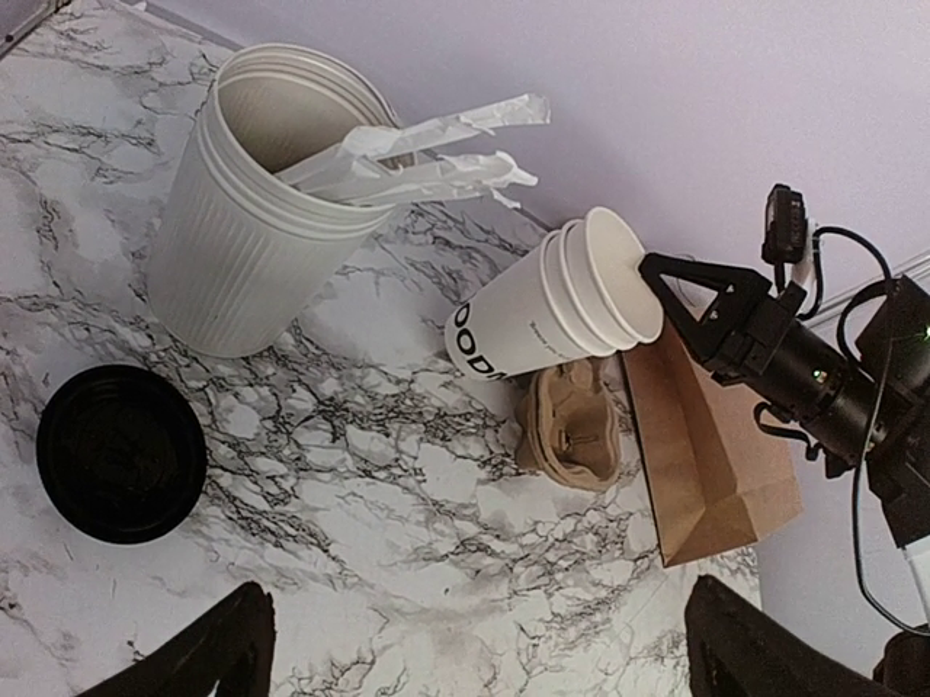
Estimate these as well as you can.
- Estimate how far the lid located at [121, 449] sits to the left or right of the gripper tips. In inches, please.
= 7.2 to the left
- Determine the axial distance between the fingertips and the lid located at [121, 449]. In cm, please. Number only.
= 10.4
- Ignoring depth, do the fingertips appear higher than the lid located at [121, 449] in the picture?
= no
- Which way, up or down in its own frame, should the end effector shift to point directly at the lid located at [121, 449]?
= down
